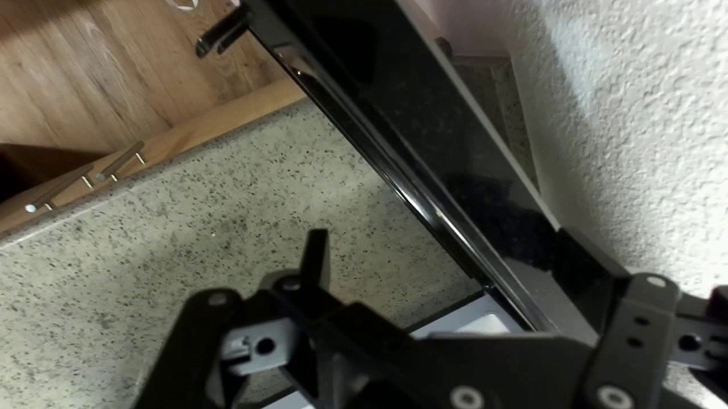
Operator: Looking at this photo, what's the depth of the surface at [401, 57], in centimeters? Reply in plain English.
Robot: I'd estimate 11.6 centimetres.
Operator: am i right that the surface at [112, 359] is further from camera than the surface at [551, 168]
Robot: Yes.
Operator: Estimate depth: the surface at [642, 288]. I need it in centimeters. Reply in plain English.
Robot: The surface at [642, 288] sits about 11.6 centimetres away.
